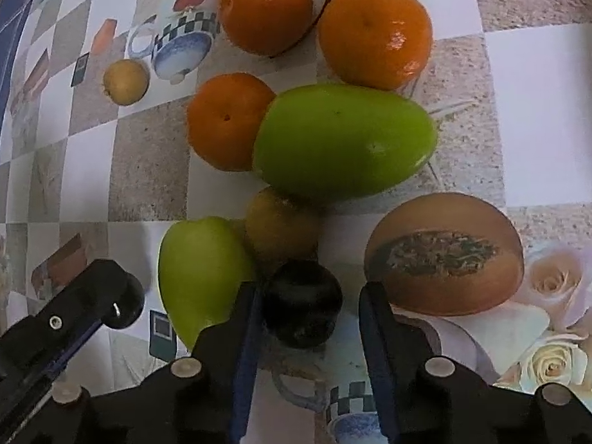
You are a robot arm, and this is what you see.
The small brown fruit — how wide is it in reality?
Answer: 2.7 centimetres
